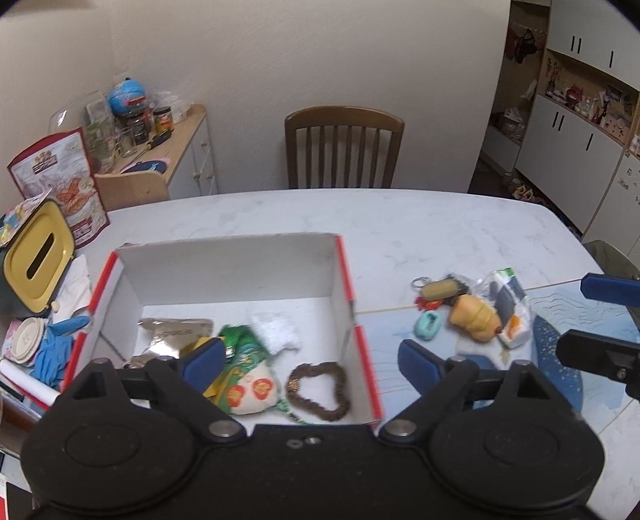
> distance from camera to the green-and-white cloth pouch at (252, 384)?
26.3cm.
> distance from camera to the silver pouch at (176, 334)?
29.4cm.
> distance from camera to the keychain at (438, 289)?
36.6cm.
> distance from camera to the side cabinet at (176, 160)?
62.2cm.
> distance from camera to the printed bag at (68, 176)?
35.9cm.
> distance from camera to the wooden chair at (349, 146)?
104.4cm.
